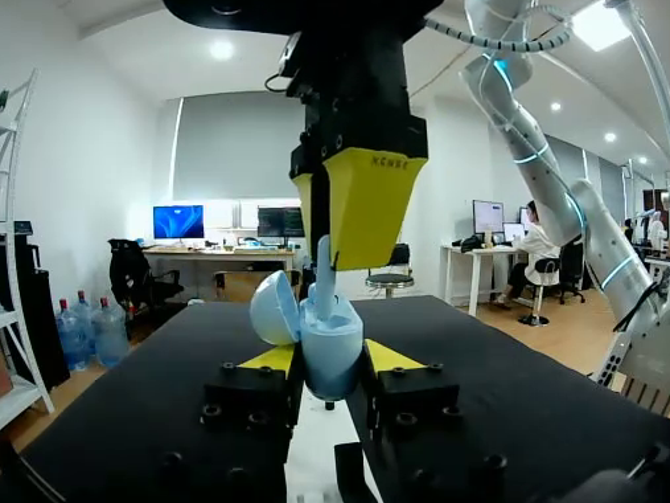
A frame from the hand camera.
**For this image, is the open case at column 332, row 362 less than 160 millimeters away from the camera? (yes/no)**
Yes

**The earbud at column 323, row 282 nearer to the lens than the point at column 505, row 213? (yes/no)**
Yes

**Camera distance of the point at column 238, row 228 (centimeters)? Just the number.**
278.4

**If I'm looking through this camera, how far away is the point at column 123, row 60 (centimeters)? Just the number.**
148.0

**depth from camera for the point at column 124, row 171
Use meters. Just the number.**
2.090

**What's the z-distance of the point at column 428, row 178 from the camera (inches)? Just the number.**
114.4

